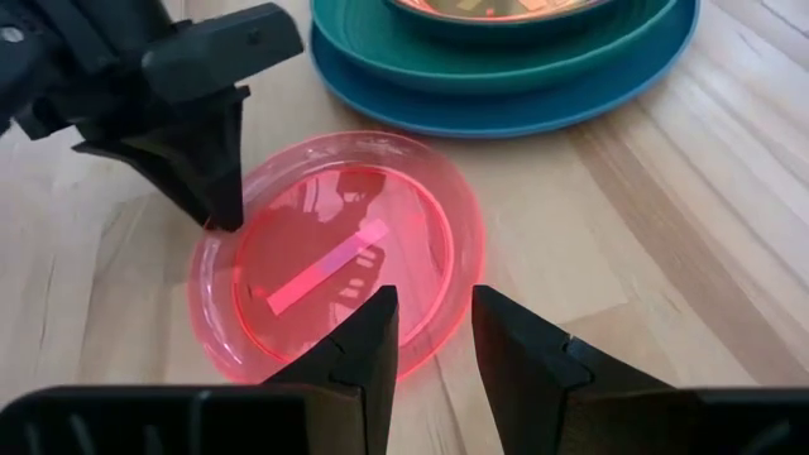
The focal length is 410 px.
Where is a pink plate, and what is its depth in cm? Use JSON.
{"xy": [363, 223], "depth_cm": 23.1}
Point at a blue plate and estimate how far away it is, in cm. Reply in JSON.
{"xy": [510, 115], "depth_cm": 23.2}
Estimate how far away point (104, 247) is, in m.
0.252
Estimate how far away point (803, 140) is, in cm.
21.4
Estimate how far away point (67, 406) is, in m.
0.034
